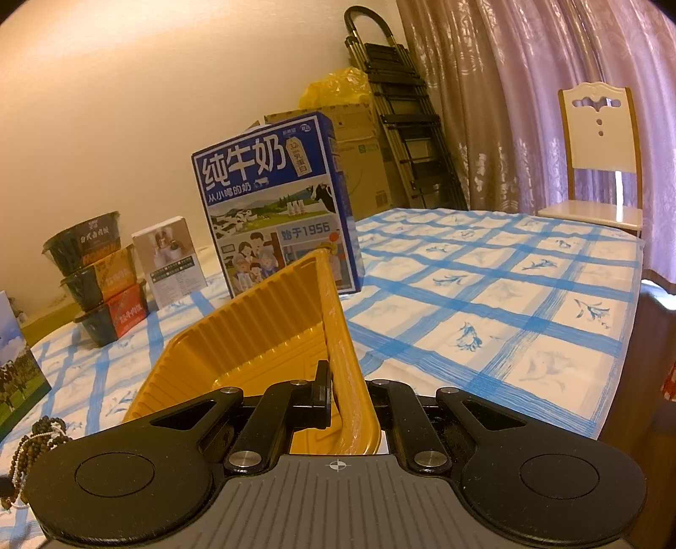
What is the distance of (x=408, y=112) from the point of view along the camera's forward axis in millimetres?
1544

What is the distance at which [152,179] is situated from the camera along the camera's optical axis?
105.2cm

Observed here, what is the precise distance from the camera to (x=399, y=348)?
0.314 metres

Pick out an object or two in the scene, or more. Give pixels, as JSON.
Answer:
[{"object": "beads", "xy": [30, 447]}]

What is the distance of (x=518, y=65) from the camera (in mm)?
1046

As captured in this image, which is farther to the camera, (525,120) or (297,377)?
(525,120)

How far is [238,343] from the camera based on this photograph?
33.0cm

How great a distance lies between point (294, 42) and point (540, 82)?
1.220 m

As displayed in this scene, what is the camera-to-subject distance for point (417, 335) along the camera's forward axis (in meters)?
0.329

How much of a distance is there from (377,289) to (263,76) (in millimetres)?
1299

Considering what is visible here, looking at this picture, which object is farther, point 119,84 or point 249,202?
point 119,84

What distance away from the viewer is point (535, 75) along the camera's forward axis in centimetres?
100.3

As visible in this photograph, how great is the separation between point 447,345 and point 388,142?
1.406 metres

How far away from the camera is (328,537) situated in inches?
1.41

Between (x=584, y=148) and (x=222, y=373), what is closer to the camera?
(x=222, y=373)

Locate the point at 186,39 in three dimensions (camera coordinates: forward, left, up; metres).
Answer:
(0.956, 0.676, 1.135)

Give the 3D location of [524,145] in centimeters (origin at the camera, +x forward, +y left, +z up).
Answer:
(121.8, -91.0, 71.1)

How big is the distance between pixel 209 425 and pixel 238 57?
158.2 centimetres
